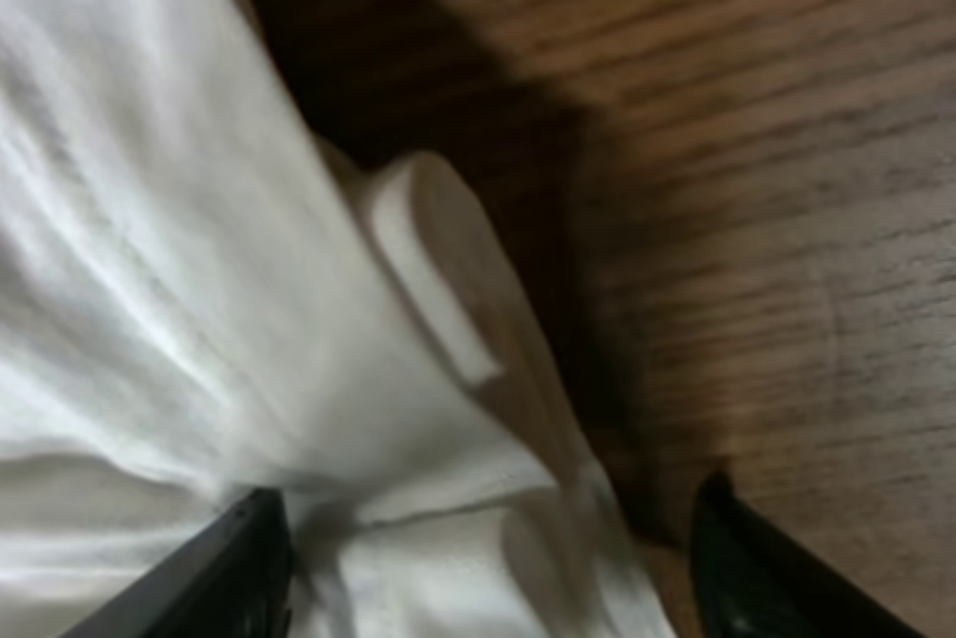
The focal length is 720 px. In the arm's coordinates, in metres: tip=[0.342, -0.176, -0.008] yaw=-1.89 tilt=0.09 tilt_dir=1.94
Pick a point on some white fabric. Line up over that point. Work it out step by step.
White fabric: pixel (142, 320)
Going straight down, the gripper lands at: (505, 525)
Offset right in the picture ~ -0.033 m
Offset up in the picture ~ 0.039 m
Picture right, in the arm's axes = (cos(yaw), sin(yaw)) = (cos(-1.89), sin(-1.89)) = (-0.314, -0.949)
Picture up, in the arm's axes = (-sin(yaw), cos(yaw)) = (0.949, -0.314)
Move = offset right * picture right + offset up * picture up = -0.033 * (-0.314, -0.949) + 0.039 * (0.949, -0.314) = (0.047, 0.019) m
Target = tip + move = (0.342, -0.176) + (0.047, 0.019) = (0.389, -0.157) m
Length of the move = sqrt(0.047**2 + 0.019**2) = 0.051 m
Lined up before moving (within 0.02 m)? 0.051 >= 0.02, so no
